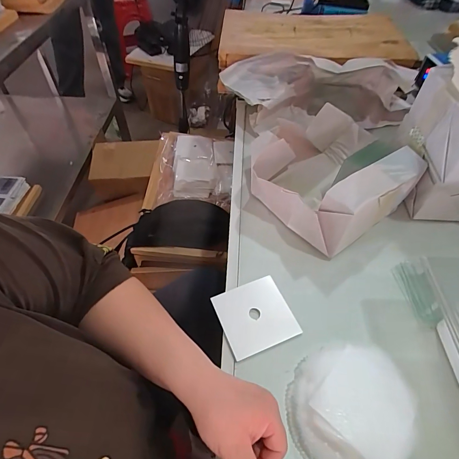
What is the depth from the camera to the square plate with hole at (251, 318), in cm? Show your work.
Edges: (223, 331), (287, 303)
Actual size parallel to the image plane ≈ 9.8 cm
Size in pixels = sqrt((287 - 223)^2 + (331 - 303)^2) = 70 px
Focal length ≈ 310 px
Depth = focal length * actual size / size in pixels = 310 * 9.8 / 70 = 43.4 cm
